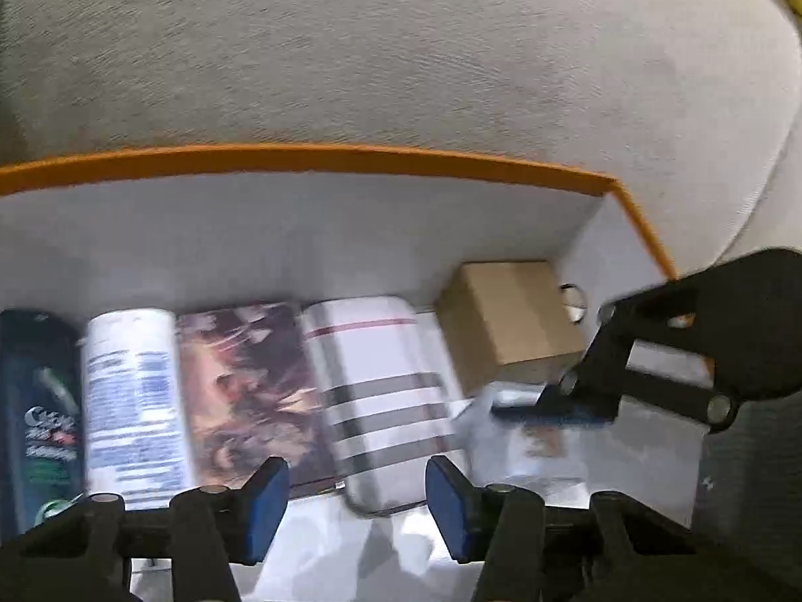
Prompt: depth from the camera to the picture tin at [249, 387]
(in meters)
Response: ~0.202m.

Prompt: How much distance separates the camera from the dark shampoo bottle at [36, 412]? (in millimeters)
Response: ~161mm.

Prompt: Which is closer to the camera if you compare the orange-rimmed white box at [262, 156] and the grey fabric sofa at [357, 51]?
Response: The orange-rimmed white box.

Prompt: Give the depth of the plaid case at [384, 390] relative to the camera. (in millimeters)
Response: ~220mm.

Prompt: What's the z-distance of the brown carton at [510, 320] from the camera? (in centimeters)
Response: ~23.2cm.

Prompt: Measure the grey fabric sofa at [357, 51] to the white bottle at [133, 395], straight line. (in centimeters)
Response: ~16.9cm.

